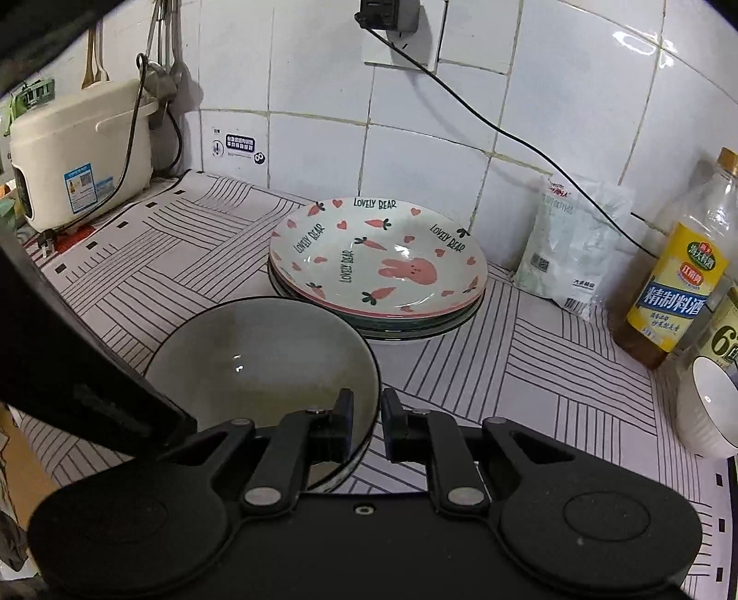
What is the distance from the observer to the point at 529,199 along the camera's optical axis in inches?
13.49

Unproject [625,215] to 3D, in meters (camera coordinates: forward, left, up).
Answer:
(0.272, -0.272, 0.112)

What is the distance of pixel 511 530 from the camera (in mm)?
46

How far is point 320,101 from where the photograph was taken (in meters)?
0.368

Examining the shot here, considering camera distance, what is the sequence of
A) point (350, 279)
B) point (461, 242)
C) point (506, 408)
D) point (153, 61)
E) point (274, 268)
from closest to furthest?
point (506, 408) < point (274, 268) < point (350, 279) < point (461, 242) < point (153, 61)

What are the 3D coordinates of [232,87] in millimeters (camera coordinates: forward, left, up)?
(393, 194, 346)

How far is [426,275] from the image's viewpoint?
0.321 metres

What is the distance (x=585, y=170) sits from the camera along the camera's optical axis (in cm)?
29.1

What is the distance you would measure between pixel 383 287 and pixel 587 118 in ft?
0.932

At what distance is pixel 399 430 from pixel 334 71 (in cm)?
41.4

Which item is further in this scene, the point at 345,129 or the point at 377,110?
the point at 345,129

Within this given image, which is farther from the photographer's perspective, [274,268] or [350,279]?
[350,279]

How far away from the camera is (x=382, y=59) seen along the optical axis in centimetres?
30.3

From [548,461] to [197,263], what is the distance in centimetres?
36.7

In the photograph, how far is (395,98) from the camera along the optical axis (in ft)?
1.092

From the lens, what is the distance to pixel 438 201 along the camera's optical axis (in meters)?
0.394

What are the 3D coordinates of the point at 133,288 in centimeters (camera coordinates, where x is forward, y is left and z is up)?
(30.4, 24.4, 3.6)

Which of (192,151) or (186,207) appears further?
(192,151)

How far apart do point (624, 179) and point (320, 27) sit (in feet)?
1.287

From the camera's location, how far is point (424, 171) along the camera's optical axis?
378mm

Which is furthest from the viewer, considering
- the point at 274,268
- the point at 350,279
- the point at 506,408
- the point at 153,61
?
the point at 153,61

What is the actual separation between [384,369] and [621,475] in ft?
0.710

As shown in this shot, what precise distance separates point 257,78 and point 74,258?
1.148ft
